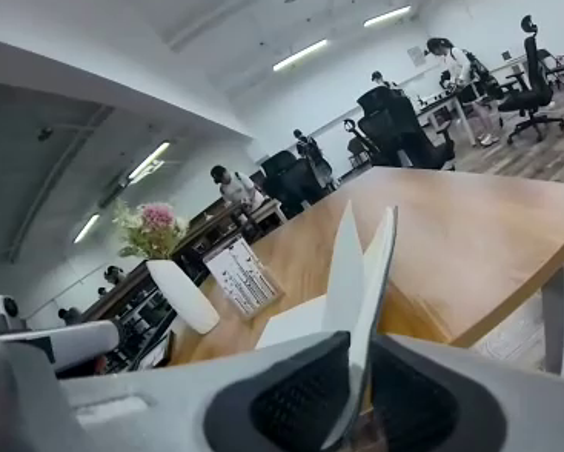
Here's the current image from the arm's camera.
Not the pixel distance, the real one: how far is the spot at pixel column 329, row 129 from the spot at pixel column 163, row 56, in centimeters?

374

Not the pixel distance, the real one: how far is the spot at pixel column 265, row 297 from the counter at column 491, row 232, in centimeters?

40

Not the pixel distance, the real one: how far is the spot at pixel column 451, row 19 from the spot at pixel column 268, row 69, in centimeters?

429

Not the pixel distance, the real one: how far is the spot at pixel column 258, row 200 from the spot at pixel column 409, row 291, in centimeters?

325

Which is farther away in this picture, the counter at column 491, row 232 or the spot at pixel column 163, row 56?

spot at pixel column 163, row 56

Which is the more distant of the spot at pixel column 265, row 297 and the spot at pixel column 329, row 129?

spot at pixel column 329, row 129

